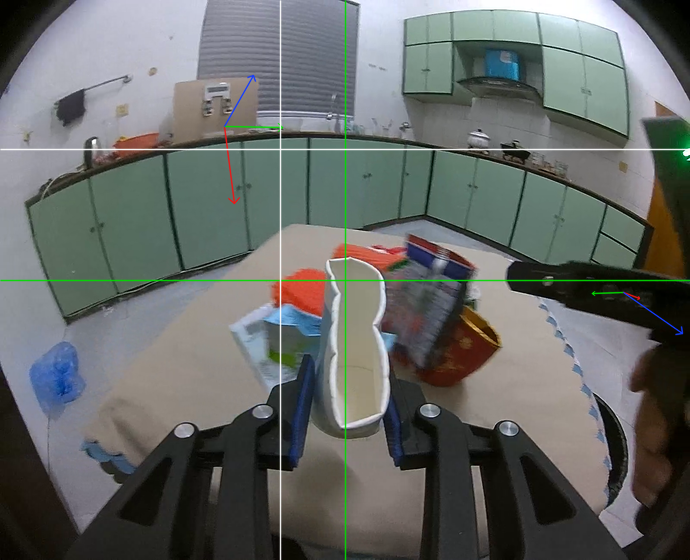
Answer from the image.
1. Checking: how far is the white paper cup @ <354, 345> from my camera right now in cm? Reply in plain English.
Measured from the camera, the white paper cup @ <354, 345> is 9 cm away.
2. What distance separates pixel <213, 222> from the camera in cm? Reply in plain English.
The camera sees pixel <213, 222> at a depth of 132 cm.
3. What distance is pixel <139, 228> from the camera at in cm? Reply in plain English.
From the viewpoint of this photo, pixel <139, 228> is 103 cm away.
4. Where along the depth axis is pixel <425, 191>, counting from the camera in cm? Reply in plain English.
The camera is separated from pixel <425, 191> by 233 cm.
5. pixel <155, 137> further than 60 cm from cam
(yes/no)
yes
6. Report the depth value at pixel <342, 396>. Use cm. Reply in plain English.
Pixel <342, 396> appears at a camera distance of 8 cm.
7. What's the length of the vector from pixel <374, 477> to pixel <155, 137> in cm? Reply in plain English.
Pixel <155, 137> lies at a distance from pixel <374, 477> of about 153 cm.
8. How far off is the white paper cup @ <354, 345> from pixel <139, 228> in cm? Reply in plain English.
Straight-line distance, pixel <139, 228> to the white paper cup @ <354, 345>: 147 cm.
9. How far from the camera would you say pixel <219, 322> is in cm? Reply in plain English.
Along the camera's viewing axis, pixel <219, 322> is 31 cm out.
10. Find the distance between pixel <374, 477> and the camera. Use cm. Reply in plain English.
Pixel <374, 477> lies at roughly 16 cm from the camera.
